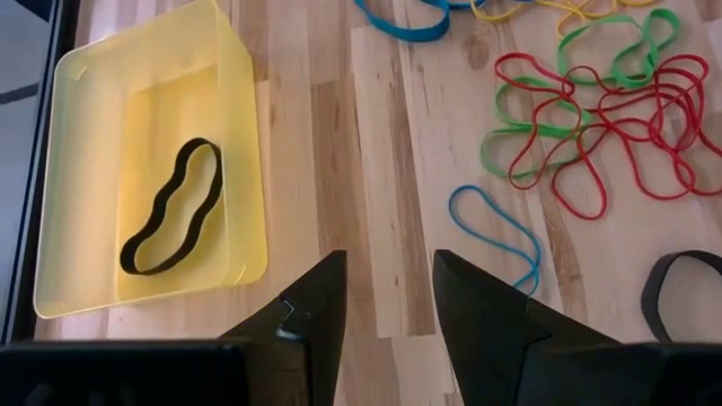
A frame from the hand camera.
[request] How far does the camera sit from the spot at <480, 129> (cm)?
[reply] Depth: 29.5 cm.
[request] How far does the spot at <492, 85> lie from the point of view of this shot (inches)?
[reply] Looks like 11.8 in.
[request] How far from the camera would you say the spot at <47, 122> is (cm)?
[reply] Around 42.3 cm.
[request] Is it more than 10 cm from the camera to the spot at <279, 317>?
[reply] No.
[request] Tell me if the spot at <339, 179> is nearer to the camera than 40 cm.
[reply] Yes.
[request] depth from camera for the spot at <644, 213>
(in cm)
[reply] About 24.9 cm from the camera.
